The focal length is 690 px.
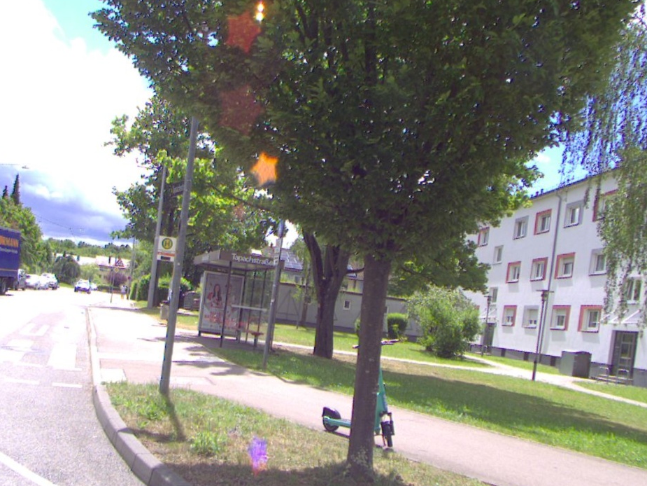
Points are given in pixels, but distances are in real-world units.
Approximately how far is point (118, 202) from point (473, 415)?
36.7 m

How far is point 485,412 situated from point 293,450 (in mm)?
6655

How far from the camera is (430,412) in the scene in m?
11.1

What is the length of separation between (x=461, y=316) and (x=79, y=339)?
21796mm

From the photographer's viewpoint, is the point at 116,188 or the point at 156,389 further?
the point at 116,188

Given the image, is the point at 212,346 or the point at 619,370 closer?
the point at 212,346

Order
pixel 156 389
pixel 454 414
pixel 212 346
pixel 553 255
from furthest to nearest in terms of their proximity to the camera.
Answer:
pixel 553 255 > pixel 212 346 > pixel 454 414 > pixel 156 389

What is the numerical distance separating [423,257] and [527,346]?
3918cm

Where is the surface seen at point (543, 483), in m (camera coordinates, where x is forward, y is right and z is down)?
(7.28, 2.27, 2.41)

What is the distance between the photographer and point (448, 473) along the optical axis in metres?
7.19

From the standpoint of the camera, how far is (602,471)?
840 centimetres

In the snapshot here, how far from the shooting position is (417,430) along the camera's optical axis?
30.9 ft

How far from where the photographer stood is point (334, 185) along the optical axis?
5226 millimetres

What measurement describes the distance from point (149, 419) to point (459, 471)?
3.43 meters

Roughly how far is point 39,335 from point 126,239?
27.2 metres

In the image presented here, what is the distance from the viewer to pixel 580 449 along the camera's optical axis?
9.63 m

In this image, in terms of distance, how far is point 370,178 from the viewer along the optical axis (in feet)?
20.4

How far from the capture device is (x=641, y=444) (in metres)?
12.0

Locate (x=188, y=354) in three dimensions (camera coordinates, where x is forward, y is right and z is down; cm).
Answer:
(1544, -310, 244)

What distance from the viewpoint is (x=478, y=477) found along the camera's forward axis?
7.21 meters

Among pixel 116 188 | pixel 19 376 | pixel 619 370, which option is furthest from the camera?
pixel 116 188

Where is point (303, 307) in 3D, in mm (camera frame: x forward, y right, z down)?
(52101, -1553, 4647)
